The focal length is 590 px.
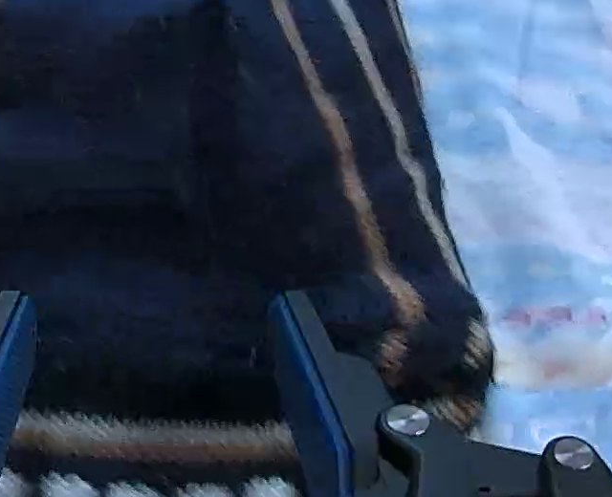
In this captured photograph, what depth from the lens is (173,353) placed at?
118 millimetres

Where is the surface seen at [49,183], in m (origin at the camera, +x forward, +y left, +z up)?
(0.126, 0.059, 0.014)

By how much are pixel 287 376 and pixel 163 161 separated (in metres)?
0.059

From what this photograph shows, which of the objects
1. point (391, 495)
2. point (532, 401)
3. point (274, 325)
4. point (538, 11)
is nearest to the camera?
point (391, 495)

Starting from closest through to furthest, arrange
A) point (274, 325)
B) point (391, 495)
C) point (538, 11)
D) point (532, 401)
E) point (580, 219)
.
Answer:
point (391, 495)
point (274, 325)
point (532, 401)
point (580, 219)
point (538, 11)

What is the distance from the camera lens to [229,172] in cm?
13.3

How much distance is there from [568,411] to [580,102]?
4.33 inches

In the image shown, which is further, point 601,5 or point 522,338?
point 601,5

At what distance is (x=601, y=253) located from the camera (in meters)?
0.163

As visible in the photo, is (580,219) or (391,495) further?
(580,219)

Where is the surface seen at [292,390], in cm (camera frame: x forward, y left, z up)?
(10.1, 0.2, -2.5)

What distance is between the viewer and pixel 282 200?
0.436 ft

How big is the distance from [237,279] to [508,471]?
0.071 m

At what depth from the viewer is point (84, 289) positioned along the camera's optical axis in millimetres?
119

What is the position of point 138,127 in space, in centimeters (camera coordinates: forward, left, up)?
(13.3, 4.0, 2.9)

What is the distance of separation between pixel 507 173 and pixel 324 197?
70 mm

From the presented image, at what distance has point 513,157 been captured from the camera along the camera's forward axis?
6.90 inches

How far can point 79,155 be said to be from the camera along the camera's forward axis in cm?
12.9

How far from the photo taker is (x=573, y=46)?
8.13 inches

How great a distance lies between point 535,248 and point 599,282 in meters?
0.024

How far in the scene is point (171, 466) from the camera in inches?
4.46

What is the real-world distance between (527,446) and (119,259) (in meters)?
0.108

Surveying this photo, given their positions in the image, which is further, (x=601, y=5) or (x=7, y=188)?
(x=601, y=5)
